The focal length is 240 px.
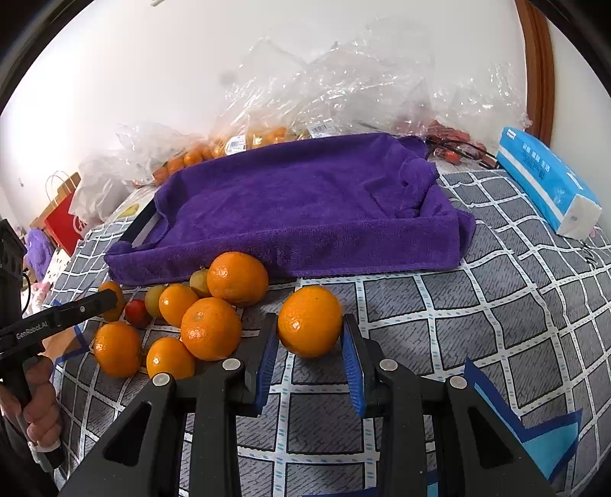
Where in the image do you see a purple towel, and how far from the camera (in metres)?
[306, 207], 0.226 metres

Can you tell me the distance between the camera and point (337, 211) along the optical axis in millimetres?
211

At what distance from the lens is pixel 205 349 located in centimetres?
11.9

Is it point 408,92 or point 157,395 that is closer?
point 157,395

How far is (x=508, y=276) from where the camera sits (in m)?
0.124

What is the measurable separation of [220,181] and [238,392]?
1.030 feet

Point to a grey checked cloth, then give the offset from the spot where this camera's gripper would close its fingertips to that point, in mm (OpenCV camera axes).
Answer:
[496,306], offset (120, -7, -13)

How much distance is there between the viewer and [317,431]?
9.3cm

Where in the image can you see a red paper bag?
(61, 225)

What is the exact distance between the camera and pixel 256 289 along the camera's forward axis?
14.4 centimetres

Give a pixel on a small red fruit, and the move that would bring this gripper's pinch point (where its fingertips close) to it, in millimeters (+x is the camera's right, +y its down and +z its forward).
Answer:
(136, 312), offset (-143, 6, 21)

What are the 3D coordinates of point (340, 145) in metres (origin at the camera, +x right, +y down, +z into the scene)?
(0.040, -0.154, 0.289)

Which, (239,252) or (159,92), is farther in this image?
(159,92)

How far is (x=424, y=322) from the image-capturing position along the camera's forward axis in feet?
0.410

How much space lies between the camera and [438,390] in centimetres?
6.3

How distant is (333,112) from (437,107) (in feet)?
0.625

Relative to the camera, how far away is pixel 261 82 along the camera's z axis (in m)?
0.324

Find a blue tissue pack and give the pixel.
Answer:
(546, 183)

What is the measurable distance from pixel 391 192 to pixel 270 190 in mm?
137

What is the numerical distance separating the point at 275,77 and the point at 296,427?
1.527ft

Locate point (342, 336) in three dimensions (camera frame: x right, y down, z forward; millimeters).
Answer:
(16, 37, 110)
